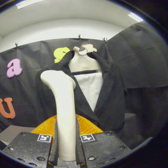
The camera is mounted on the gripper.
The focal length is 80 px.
Distance, the white panel at 92,90 to pixel 67,43? I need it in centimetres. Digits only.
74.0
Distance, the dark jacket at 110,98 to pixel 76,49? I need it in centimetres. Digits only.
27.3
Distance, pixel 27,98 to pixel 17,102? I need it in centimetres. Digits only.
14.2
Distance, pixel 98,105 to pixel 79,46? I need it in centimetres. Digits only.
79.1
Which would the camera see as farther away: the white panel at 92,90 or pixel 17,102?
pixel 17,102
Depth reading at the dark jacket at 110,98? I need it in centimetres. Digits only.
28.6
Along the viewing direction, how far away is pixel 98,105? I need it in centimetres. Digits only.
26.3
